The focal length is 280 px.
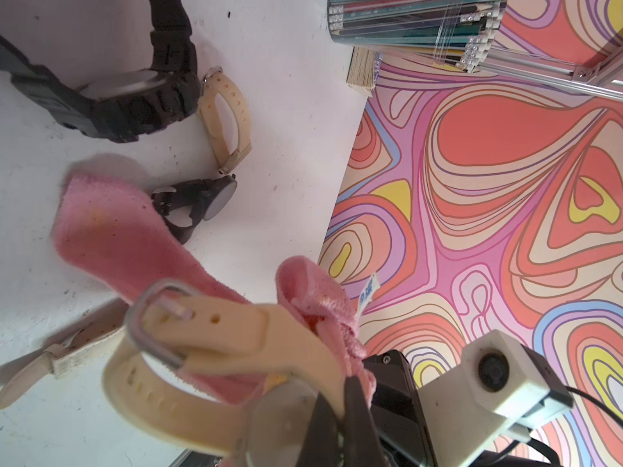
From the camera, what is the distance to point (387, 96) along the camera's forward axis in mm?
669

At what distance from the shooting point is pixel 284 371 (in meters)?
0.078

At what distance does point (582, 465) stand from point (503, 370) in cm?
72.7

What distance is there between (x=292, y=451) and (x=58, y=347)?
0.518 ft

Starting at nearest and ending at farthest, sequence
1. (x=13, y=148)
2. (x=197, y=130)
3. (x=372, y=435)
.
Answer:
1. (x=372, y=435)
2. (x=13, y=148)
3. (x=197, y=130)

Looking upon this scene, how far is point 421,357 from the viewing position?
638 millimetres

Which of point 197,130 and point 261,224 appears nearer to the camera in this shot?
point 197,130

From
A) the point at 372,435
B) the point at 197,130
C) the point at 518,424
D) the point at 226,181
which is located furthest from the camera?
the point at 226,181

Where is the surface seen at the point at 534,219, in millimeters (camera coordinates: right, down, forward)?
(493, -29, 564)

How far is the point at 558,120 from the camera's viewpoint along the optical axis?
0.554 metres

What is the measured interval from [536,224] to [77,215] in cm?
74.0

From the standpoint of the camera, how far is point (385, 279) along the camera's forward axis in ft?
2.188

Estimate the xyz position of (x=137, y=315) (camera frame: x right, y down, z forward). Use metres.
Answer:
(-0.046, 0.021, 0.078)

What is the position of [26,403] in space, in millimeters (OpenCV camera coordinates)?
(-157, 88, 167)

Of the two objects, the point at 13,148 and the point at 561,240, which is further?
the point at 561,240

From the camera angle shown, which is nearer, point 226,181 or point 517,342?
point 517,342

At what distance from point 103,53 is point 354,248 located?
1.969 feet

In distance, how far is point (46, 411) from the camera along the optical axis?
178 millimetres

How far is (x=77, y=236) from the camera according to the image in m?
0.151

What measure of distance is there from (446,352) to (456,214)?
305 mm

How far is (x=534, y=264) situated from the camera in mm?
563

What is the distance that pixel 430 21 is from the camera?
291 millimetres

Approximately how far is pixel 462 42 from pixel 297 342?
34.9 centimetres
